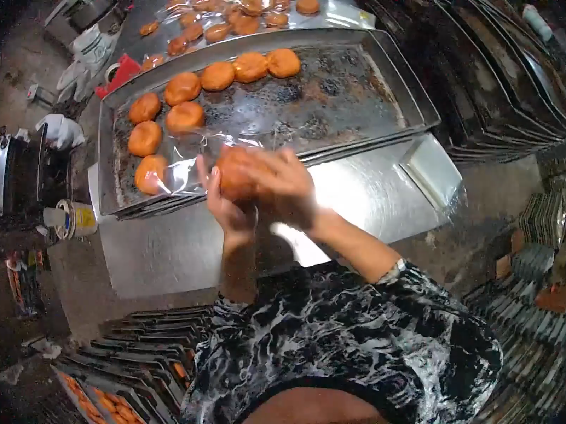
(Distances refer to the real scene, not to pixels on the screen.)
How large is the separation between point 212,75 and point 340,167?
1.391 ft

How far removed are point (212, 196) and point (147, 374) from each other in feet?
2.474

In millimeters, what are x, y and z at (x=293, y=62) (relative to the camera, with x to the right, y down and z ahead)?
(23, -383, 460)

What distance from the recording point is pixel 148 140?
404mm

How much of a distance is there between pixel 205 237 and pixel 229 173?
352mm

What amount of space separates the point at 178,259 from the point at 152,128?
1.229 feet

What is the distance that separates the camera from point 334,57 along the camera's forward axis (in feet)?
1.639

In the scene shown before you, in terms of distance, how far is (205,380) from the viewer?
0.222 metres

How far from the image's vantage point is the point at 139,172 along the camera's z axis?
414mm

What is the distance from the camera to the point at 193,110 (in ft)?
1.412

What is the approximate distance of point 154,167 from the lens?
0.412 m

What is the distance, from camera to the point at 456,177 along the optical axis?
51.5 cm

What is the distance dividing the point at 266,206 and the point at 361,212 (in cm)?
35.9

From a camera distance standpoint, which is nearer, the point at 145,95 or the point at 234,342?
the point at 234,342

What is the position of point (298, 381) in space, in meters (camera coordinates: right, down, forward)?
(0.014, 0.168, 0.167)

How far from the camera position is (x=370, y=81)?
19.95 inches

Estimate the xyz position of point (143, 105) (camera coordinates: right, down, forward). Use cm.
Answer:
(-35.0, -26.8, 41.3)

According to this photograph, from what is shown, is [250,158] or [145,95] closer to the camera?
[250,158]

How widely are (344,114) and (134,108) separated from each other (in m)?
0.538

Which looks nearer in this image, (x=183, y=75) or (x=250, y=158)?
(x=250, y=158)

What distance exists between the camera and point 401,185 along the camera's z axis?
1.846 feet
